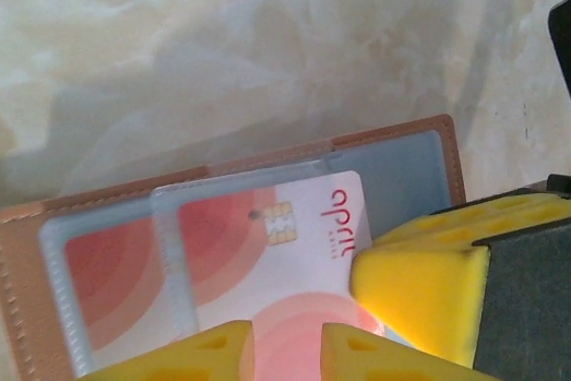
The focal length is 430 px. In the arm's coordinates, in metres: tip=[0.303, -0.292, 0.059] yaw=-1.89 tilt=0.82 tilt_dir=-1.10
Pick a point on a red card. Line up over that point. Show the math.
Red card: at (270, 250)
Going straight down, the gripper lands at: (227, 321)
Offset right in the picture: about 0.011 m
Offset up in the picture: about 0.018 m
Picture right, in the arm's axes = (cos(yaw), sin(yaw)) = (cos(-1.89), sin(-1.89)) = (-0.314, -0.949)
Picture up, in the arm's axes = (-sin(yaw), cos(yaw)) = (0.949, -0.314)
Move = offset right * picture right + offset up * picture up = 0.011 * (-0.314, -0.949) + 0.018 * (0.949, -0.314) = (0.014, -0.016) m
Target = tip + move = (0.303, -0.292) + (0.014, -0.016) = (0.317, -0.308) m
Length of the move = sqrt(0.014^2 + (-0.016)^2) = 0.021 m
Lined up to begin with (within 0.02 m)? 0.021 >= 0.02, so no
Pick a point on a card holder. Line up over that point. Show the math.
Card holder: at (406, 166)
Going straight down, the gripper lands at: (227, 321)
Offset right in the picture: about 0.065 m
Offset up in the picture: about 0.047 m
Picture right, in the arm's axes = (cos(yaw), sin(yaw)) = (cos(-1.89), sin(-1.89)) = (-0.314, -0.949)
Picture up, in the arm's axes = (-sin(yaw), cos(yaw)) = (0.949, -0.314)
Move = offset right * picture right + offset up * picture up = 0.065 * (-0.314, -0.949) + 0.047 * (0.949, -0.314) = (0.024, -0.076) m
Target = tip + move = (0.303, -0.292) + (0.024, -0.076) = (0.327, -0.368) m
Length of the move = sqrt(0.024^2 + (-0.076)^2) = 0.080 m
Lined up to begin with (within 0.02 m)? 0.080 >= 0.02, so no
